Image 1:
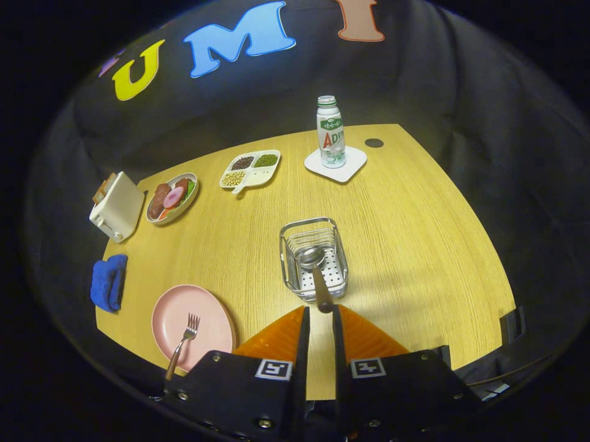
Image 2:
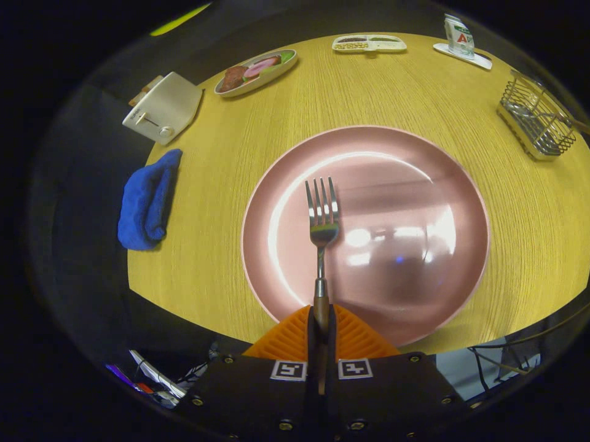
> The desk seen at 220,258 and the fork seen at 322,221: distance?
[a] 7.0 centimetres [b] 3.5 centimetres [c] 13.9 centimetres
[c]
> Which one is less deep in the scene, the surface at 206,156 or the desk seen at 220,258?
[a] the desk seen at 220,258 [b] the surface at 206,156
[a]
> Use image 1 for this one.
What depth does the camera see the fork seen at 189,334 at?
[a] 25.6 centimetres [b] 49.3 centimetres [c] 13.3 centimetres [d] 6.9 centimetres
[a]
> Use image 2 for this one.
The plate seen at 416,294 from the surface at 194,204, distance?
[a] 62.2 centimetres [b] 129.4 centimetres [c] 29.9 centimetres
[c]
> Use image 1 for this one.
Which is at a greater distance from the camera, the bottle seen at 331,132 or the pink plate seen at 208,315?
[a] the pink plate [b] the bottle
[b]
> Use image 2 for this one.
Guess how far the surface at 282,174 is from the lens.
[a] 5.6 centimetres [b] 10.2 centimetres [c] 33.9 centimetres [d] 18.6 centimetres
[d]
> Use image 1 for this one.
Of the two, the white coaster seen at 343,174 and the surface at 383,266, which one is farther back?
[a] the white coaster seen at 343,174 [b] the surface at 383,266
[a]
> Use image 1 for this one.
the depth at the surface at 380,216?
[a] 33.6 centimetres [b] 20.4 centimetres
[a]
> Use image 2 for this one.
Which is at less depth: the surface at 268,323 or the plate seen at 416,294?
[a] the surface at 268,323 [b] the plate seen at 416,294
[b]
